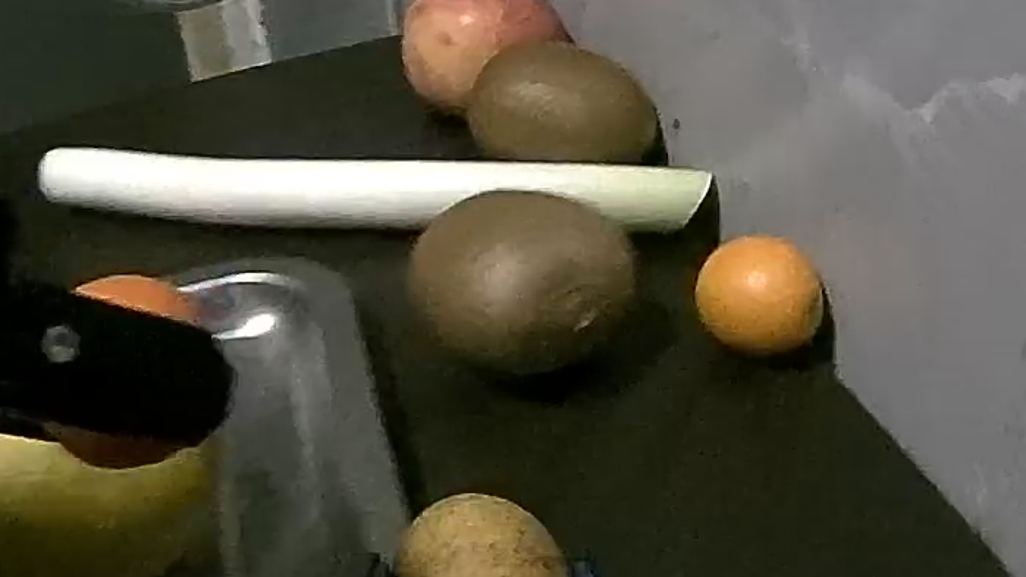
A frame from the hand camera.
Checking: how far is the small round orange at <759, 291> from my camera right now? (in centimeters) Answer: Somewhere near 28.0 cm.
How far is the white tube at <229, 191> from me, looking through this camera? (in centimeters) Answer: I'd say 37.0 cm.
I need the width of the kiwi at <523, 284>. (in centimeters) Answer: It's about 6.1 cm across.
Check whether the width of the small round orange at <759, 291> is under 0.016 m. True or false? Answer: false
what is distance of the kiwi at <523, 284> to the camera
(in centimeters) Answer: Close to 27.8 cm.
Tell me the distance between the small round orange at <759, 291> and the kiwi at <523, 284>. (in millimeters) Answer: Best guess: 62 mm.
